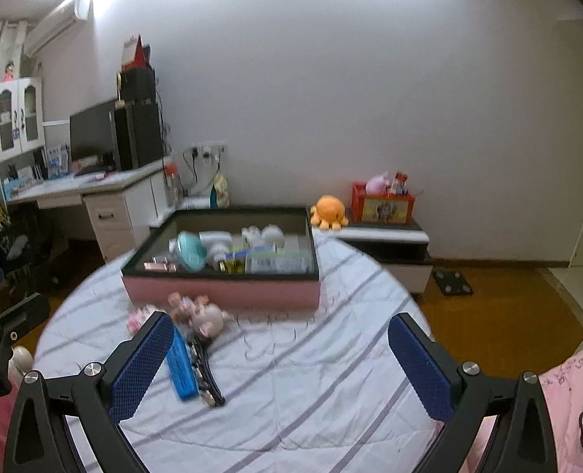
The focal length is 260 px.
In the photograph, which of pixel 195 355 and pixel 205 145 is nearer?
pixel 195 355

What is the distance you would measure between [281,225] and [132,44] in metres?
1.39

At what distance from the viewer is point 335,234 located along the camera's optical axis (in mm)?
1219

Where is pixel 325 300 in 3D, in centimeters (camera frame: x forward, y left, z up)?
(34.3, -4.7, -8.8)

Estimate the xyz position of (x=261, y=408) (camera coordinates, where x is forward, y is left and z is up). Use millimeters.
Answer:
(201, 27, -161)

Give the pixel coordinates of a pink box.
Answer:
[221, 290]

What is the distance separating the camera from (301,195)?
151.5 cm

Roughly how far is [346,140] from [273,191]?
0.53 metres

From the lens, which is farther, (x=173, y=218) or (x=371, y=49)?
(x=371, y=49)

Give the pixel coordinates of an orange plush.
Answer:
(329, 212)

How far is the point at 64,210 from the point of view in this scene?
5.552ft

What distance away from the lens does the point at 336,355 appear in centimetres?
26.0

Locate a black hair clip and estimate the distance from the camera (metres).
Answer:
[207,373], 0.227 metres

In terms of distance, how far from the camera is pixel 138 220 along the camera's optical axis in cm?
113.5

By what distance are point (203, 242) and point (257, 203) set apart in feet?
3.90

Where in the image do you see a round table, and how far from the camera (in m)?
[326, 393], 0.215 m

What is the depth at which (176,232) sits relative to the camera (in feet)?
1.66

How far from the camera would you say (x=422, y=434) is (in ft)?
0.53

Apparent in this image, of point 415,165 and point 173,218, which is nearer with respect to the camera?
point 173,218

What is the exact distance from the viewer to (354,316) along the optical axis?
31.3 centimetres

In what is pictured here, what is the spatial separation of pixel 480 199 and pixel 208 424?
191.6 cm
